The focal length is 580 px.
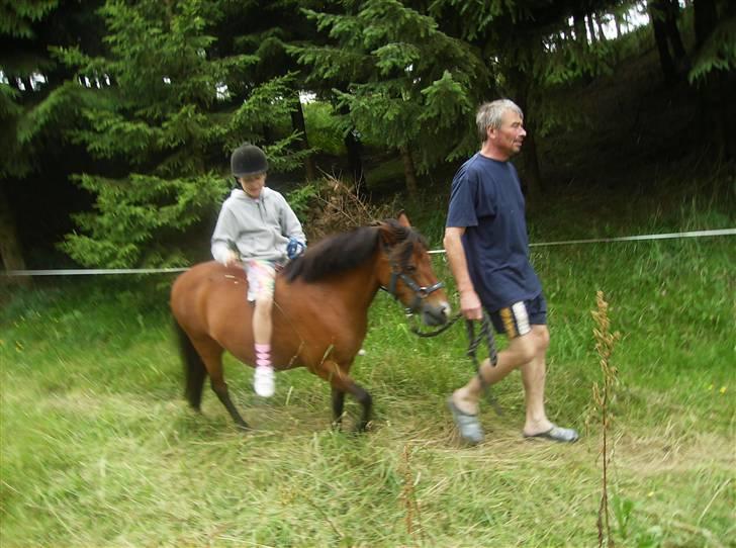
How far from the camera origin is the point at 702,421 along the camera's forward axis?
13.4 ft

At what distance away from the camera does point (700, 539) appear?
2826 millimetres

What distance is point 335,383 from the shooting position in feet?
13.4

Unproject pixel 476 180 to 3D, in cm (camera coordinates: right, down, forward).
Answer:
(68, -59, 365)

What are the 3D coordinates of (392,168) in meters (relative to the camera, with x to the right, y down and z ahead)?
(0.60, -2.58, 14.22)

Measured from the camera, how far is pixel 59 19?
8.48m

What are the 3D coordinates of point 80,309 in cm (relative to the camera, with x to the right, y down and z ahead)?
(-392, 49, 795)

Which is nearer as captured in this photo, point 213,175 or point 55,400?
point 55,400

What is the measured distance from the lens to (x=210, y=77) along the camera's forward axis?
23.7 ft

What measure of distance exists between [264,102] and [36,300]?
4.41 meters

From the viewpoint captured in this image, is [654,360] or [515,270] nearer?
[515,270]

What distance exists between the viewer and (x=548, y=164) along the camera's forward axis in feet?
35.5

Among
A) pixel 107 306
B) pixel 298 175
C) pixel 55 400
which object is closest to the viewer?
pixel 55 400

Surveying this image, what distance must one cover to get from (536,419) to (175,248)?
5.11 metres

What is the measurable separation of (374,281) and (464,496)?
1511 mm

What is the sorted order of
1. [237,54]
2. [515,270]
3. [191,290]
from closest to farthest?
[515,270], [191,290], [237,54]

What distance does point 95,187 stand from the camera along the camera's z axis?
7.14m

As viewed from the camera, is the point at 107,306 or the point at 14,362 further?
the point at 107,306

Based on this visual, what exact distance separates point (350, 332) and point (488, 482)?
1338 mm

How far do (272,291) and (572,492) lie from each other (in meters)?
2.32

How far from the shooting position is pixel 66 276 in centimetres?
915

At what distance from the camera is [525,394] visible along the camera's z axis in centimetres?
424

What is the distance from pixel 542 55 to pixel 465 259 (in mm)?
4017
